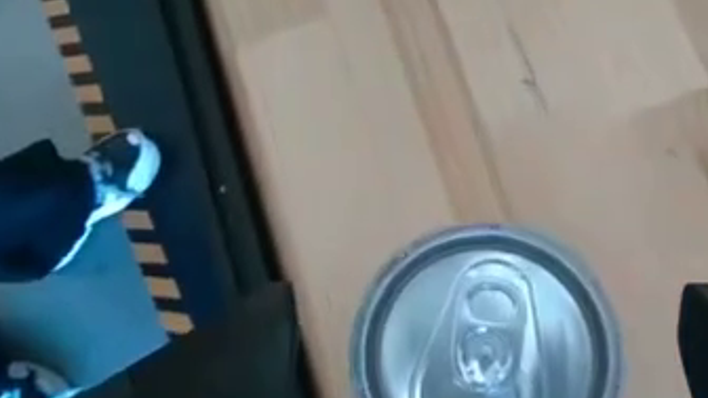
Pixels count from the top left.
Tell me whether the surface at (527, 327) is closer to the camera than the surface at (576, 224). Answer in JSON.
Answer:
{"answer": true}
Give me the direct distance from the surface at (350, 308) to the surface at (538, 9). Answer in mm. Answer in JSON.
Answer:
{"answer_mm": 153}
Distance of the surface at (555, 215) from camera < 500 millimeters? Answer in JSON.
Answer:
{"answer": true}
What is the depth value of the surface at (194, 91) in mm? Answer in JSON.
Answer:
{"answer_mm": 321}
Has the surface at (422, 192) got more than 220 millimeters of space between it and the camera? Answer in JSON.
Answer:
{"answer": true}
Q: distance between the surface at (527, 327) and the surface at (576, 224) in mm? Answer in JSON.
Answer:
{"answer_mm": 133}
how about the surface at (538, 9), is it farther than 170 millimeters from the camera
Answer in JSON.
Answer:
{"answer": true}
